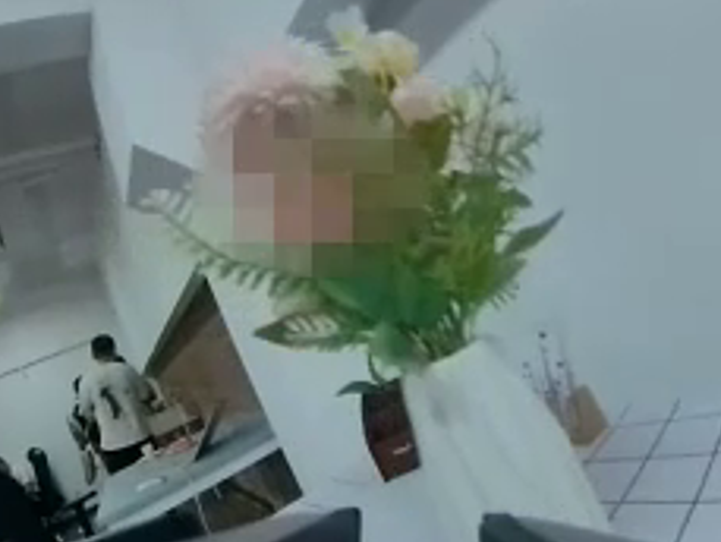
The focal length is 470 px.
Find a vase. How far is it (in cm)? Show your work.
Location: (492, 442)
Edges: (426, 487), (558, 427)
Size in pixels = √((558 − 426)² + (487 − 427)²) = 145 px
Real size ≈ 6.2 cm
Distance = focal length × real size / size in pixels = 470 × 6.2 / 145 = 20.1 cm
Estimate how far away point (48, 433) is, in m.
4.64
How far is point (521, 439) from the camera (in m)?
0.19
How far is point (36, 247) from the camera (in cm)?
434.0
